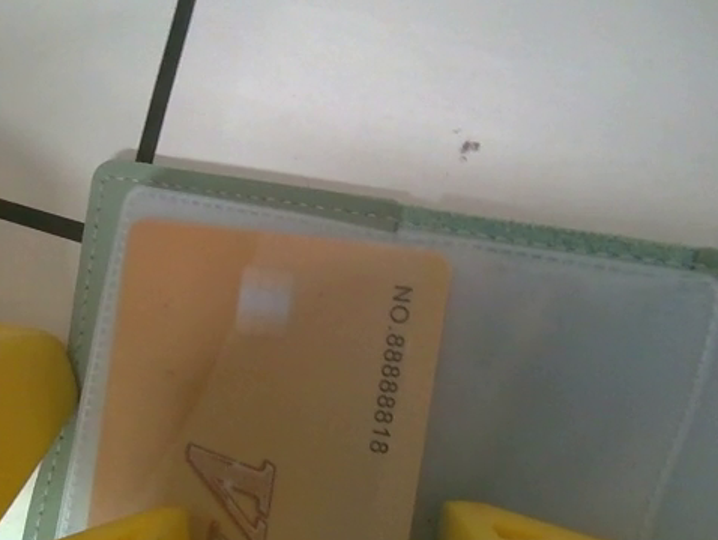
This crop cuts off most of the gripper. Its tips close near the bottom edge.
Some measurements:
Question: What distance is the sage-green card holder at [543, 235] from the camera at in cm? Just the number.
Answer: 9.1

Question: Vertical misalignment, gripper frame, to the tan-orange credit card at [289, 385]: how much and which way in cm? Just the number. Use signs: + is down.
Answer: -2.2

Question: The sage-green card holder, left of the hand or right of it?
Answer: right

Question: Estimate how much forward motion is left before the fingertips come level with the tan-orange credit card. (Unit: cm) Just the number.
Answer: 0.9

Question: Quick one: lateral offset from the jaws to the tan-orange credit card in cm? Just the number. Positive means left.
Answer: +0.4

